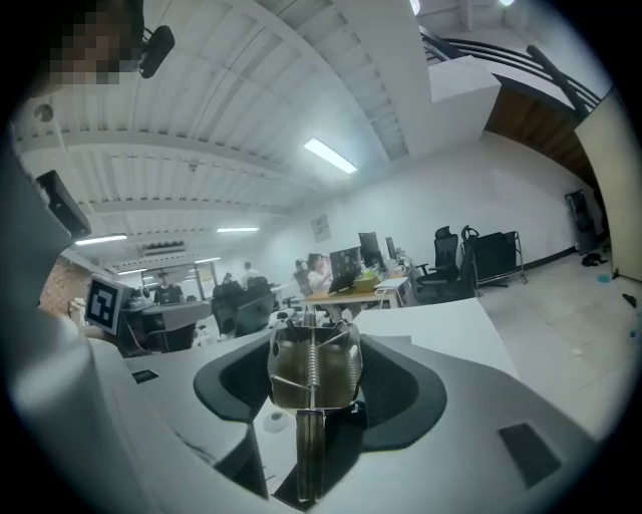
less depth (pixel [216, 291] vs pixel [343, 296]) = pixel [343, 296]
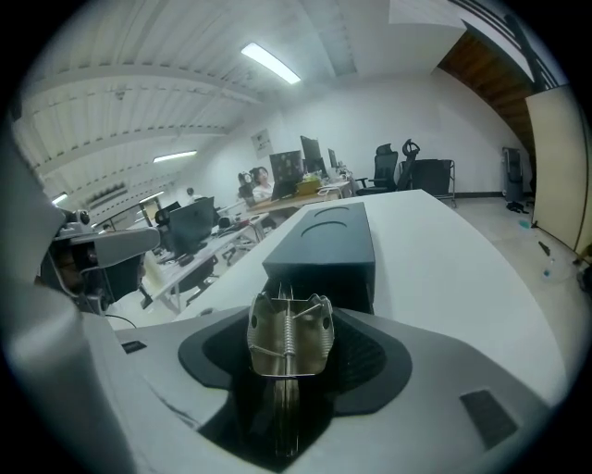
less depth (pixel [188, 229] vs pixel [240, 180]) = pixel [188, 229]
